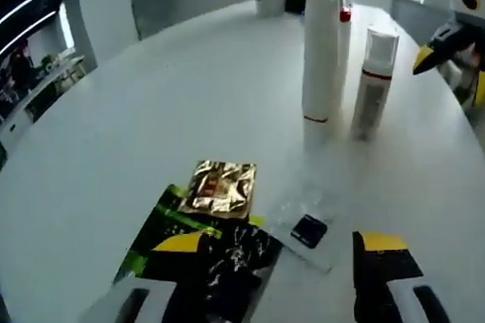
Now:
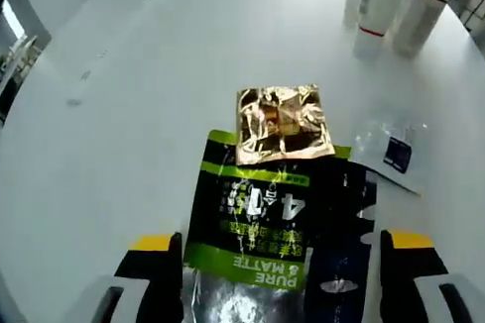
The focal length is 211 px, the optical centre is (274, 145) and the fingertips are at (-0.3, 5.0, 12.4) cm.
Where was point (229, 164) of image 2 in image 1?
[173, 209]
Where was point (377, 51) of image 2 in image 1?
[325, 136]
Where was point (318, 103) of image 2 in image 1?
[250, 180]
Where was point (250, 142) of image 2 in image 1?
[192, 198]
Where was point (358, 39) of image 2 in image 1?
[305, 126]
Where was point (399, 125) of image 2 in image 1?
[320, 205]
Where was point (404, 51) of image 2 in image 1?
[359, 134]
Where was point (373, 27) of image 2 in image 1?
[311, 114]
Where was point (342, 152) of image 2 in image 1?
[255, 220]
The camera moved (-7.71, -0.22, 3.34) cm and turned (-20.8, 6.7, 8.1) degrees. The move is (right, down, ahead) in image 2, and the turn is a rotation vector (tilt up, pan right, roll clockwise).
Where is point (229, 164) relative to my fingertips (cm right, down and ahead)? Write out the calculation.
Match in image 1: (173, 209)
Lens distortion: too large to triangulate
Depth by eye ~ 13.7 cm
Right of the camera = (x - centre x) * depth / focal length = (229 - 274) * 13.7 / 211 = -2.9 cm
Down from the camera = (y - centre y) * depth / focal length = (164 - 145) * 13.7 / 211 = 1.2 cm
Offset = (right, down, depth) - fingertips = (-2.9, 1.2, 13.7) - (-0.3, 5.0, 12.4) = (-2.6, -3.8, 1.3) cm
Between the fingers? no
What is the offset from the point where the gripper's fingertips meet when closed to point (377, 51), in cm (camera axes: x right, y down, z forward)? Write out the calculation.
Match in image 1: (325, 136)
Lens distortion: too large to triangulate
Depth by eye ~ 16.5 cm
Right of the camera ~ 9.6 cm
Down from the camera ~ -8.8 cm
Offset = (right, down, depth) - fingertips = (9.6, -8.8, 16.5) - (-0.3, 5.0, 12.4) = (9.9, -13.8, 4.1) cm
Between the fingers? no
